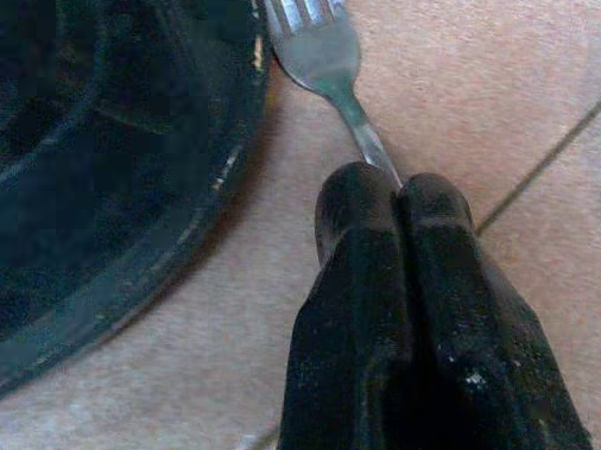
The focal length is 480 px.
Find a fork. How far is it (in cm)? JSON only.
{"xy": [307, 18], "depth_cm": 13.7}
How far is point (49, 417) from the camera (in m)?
0.10
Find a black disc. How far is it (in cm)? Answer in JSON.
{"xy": [87, 137], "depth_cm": 10.5}
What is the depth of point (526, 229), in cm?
11.4
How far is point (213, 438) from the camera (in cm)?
9.5
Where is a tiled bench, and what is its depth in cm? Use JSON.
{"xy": [550, 43], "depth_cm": 13.6}
